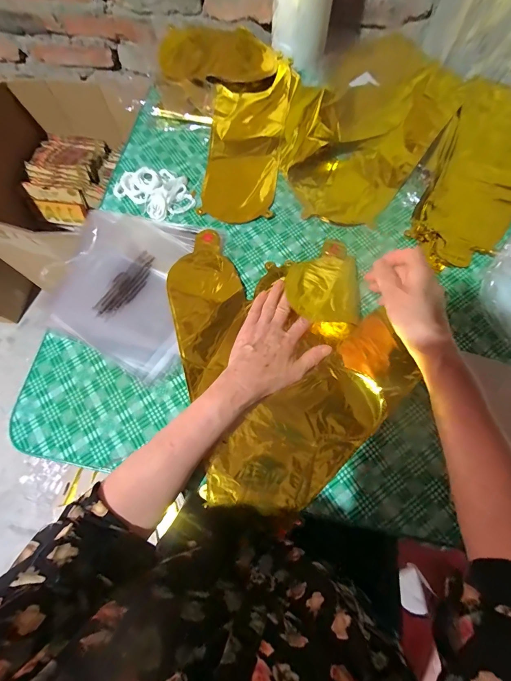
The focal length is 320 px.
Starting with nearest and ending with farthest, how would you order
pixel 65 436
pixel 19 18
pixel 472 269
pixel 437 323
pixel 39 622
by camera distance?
pixel 39 622 → pixel 437 323 → pixel 65 436 → pixel 472 269 → pixel 19 18

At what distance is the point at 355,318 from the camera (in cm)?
45.9

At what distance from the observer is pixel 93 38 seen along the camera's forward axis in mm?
746

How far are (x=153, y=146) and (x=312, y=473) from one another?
59.1cm

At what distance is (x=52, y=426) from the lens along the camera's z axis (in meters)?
0.418

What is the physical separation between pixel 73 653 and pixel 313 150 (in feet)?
2.113

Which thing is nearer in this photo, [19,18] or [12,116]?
[19,18]

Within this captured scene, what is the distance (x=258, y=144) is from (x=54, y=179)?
716mm

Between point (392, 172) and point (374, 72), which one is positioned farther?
point (374, 72)

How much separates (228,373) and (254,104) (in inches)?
19.13

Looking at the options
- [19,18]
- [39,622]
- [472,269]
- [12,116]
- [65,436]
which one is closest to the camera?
[39,622]

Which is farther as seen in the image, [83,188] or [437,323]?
[83,188]

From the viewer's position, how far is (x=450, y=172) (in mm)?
513

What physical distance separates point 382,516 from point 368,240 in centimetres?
38.9

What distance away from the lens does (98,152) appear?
99.1cm

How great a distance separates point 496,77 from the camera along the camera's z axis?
0.581 metres

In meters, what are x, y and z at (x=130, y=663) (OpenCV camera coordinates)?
(-0.082, 0.212, 0.209)

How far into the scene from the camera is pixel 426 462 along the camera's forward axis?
399mm

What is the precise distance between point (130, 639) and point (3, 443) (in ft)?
3.755

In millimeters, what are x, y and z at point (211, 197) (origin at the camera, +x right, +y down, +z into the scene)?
(-73, -237, 529)

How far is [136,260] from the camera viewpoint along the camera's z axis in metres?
0.482

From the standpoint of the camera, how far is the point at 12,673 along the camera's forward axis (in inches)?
7.79

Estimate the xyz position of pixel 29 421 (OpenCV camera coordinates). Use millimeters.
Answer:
(-296, 106, 418)
